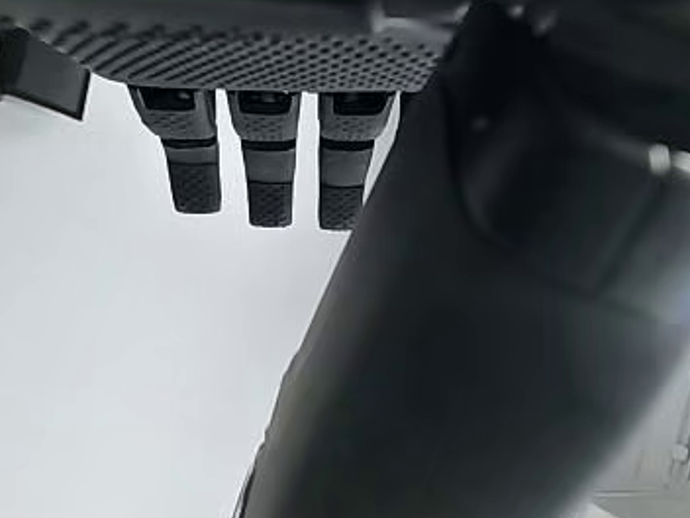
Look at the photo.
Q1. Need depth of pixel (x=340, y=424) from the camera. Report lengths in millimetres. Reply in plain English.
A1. From the viewpoint of this photo, pixel (x=340, y=424) is 62 mm away.

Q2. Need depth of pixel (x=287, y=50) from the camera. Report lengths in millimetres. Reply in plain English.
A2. From the viewpoint of this photo, pixel (x=287, y=50) is 76 mm away.

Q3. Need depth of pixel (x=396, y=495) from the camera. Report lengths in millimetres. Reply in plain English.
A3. From the viewpoint of this photo, pixel (x=396, y=495) is 62 mm away.

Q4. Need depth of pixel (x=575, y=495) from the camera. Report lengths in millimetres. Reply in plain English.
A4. From the viewpoint of this photo, pixel (x=575, y=495) is 59 mm away.

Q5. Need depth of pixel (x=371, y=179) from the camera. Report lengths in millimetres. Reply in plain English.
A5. From the viewpoint of this photo, pixel (x=371, y=179) is 165 mm away.

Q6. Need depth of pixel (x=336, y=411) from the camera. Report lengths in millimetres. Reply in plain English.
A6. From the viewpoint of this photo, pixel (x=336, y=411) is 62 mm away.

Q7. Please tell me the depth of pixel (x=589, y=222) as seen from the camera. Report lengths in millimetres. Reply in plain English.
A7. Seen from the camera, pixel (x=589, y=222) lies at a depth of 49 mm.

